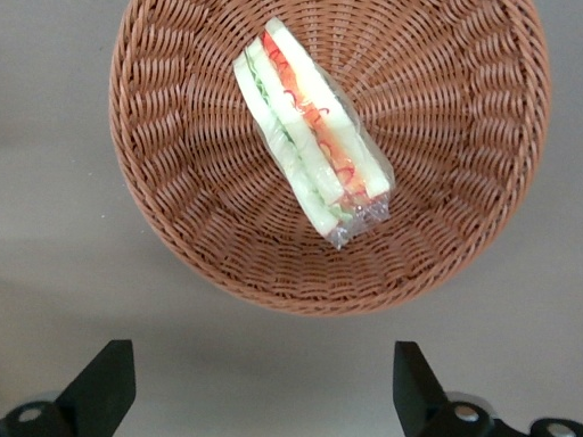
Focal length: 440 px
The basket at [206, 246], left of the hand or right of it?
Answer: left
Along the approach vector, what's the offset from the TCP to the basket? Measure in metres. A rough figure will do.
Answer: 0.18m
